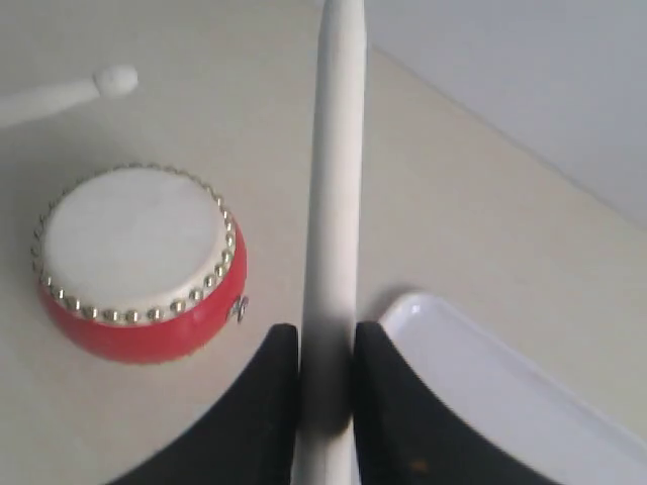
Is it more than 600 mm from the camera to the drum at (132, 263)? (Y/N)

N

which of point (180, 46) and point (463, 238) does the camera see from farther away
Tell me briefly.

It's point (180, 46).

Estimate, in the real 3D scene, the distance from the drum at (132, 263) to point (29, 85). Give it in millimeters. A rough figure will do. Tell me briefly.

Just about 340 mm.

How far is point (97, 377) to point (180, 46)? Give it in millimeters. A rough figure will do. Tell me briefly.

Around 406 mm, point to point.

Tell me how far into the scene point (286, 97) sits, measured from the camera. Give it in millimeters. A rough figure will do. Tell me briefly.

Estimated at 585 mm.

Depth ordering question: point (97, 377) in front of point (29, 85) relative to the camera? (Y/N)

Y

